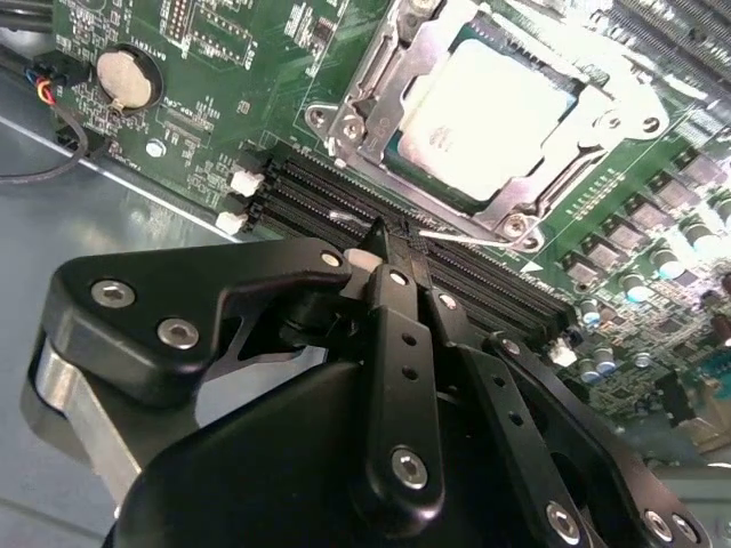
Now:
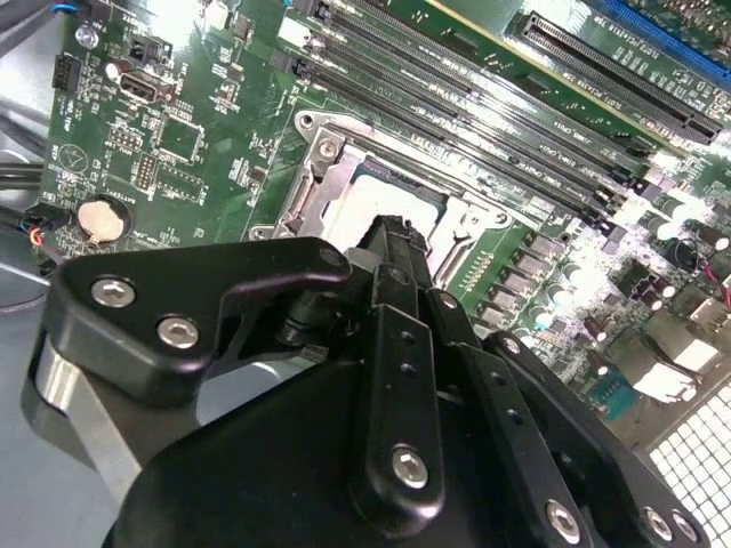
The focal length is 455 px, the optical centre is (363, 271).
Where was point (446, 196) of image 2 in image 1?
[579, 85]
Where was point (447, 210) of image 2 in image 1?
[578, 105]
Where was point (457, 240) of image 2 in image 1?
[581, 150]
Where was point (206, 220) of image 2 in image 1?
[252, 91]
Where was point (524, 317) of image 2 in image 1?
[642, 262]
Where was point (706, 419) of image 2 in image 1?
out of view
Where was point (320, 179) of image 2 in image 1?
[407, 43]
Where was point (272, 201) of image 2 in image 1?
[339, 71]
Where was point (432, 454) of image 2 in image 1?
on the gripper
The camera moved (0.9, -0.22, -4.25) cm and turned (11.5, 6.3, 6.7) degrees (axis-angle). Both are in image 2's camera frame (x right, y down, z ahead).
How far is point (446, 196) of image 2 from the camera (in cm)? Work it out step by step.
Same point in image 1: (579, 85)
Lens distortion: small
Without the rotation = (579, 85) rotated by (-11.5, -6.3, -6.7) degrees = (494, 172)
Parallax in x = 494 - 446 = 48 px
Pixels from centre = 494 - 363 = 131 px
Depth = (focal length * move right - pixels from centre * move ahead) / parallax = (455 * 0.9 - 131 * (-4.25)) / 48 = (409.5 - (-556.75)) / 48 = 966.25 / 48 = 20.1 cm
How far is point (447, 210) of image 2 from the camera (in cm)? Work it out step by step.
Same point in image 1: (578, 105)
Lens distortion: small
Without the rotation = (578, 105) rotated by (-11.5, -6.3, -6.7) degrees = (497, 189)
Parallax in x = 497 - 447 = 50 px
Pixels from centre = 497 - 363 = 134 px
Depth = (focal length * move right - pixels from centre * move ahead) / parallax = (455 * 0.9 - 134 * (-4.25)) / 50 = (409.5 - (-569.5)) / 50 = 979 / 50 = 19.6 cm
